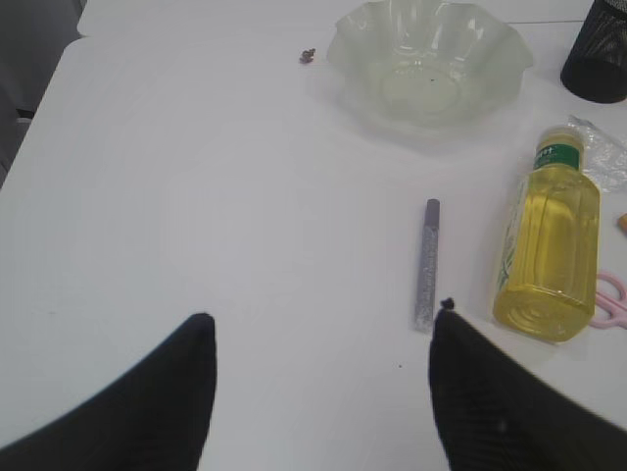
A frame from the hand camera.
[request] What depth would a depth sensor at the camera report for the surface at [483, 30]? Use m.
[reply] 0.567 metres
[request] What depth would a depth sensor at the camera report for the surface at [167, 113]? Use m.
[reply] 0.538 metres
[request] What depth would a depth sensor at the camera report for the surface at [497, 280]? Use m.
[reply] 0.402 metres
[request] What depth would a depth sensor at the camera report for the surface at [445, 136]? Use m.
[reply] 0.512 metres
